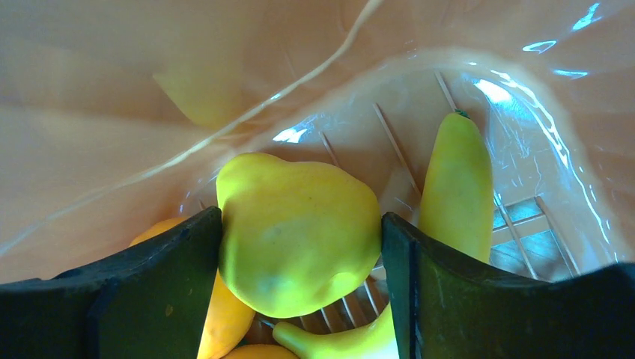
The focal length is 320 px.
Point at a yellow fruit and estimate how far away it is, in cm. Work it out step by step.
Location: (300, 244)
Endpoints: (224, 236), (379, 232)
Span in the image = sqrt((379 - 224)^2 + (236 - 232)^2) = 155 px
True span ≈ 6.3 cm
Depth = focal length * true span / span in the image = 320 * 6.3 / 155 = 13.0 cm
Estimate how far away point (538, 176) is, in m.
0.144
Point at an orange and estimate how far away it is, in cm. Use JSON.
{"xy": [230, 314], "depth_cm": 16.1}
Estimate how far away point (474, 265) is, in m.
0.082
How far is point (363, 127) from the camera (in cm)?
16.4
